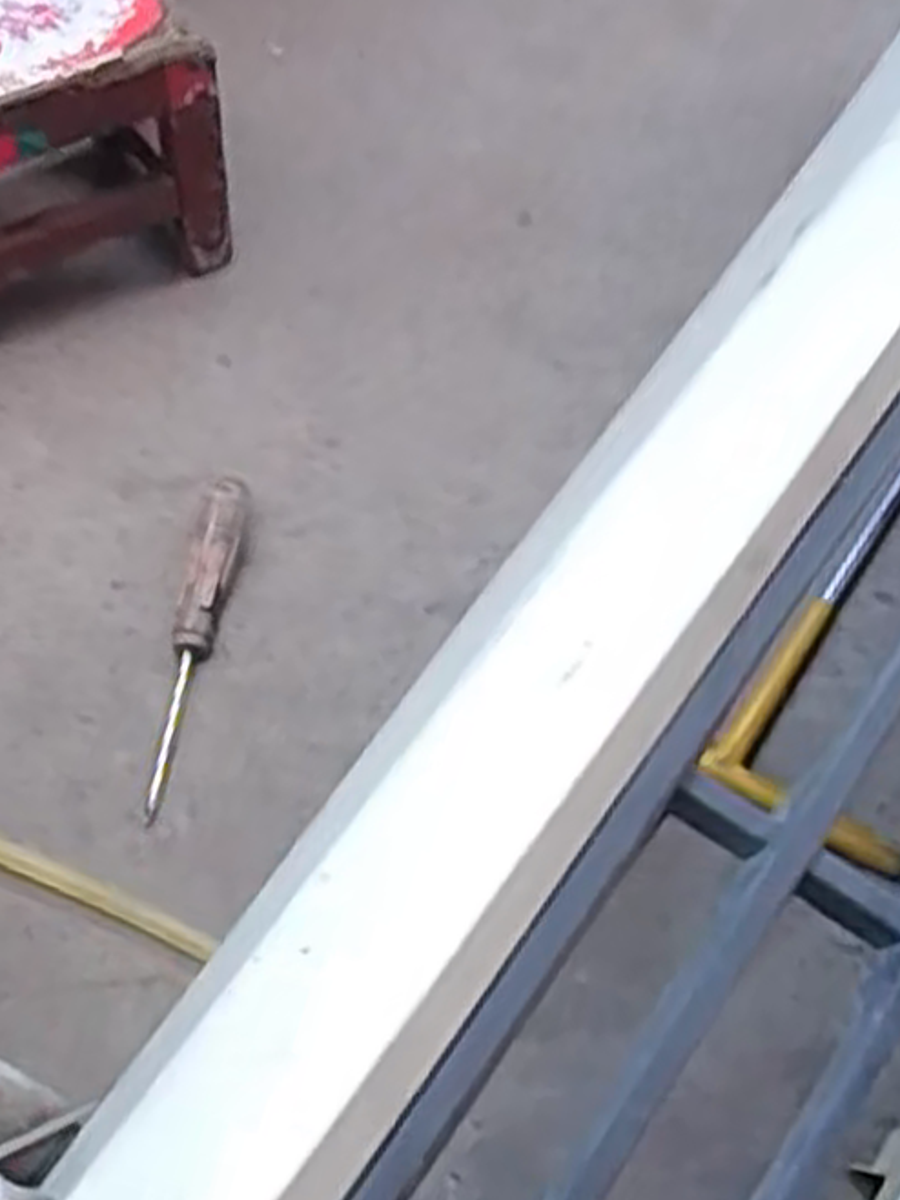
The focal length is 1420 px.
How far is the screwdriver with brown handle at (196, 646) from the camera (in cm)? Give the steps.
Endpoints: (245, 482), (142, 817)
Physical span ≈ 18.8 cm
Apparent span = sqrt((245 - 142)^2 + (817 - 482)^2) = 350 px
Distance from the camera = focal length * physical span / apparent span = 1420 * 18.8 / 350 = 76.3 cm
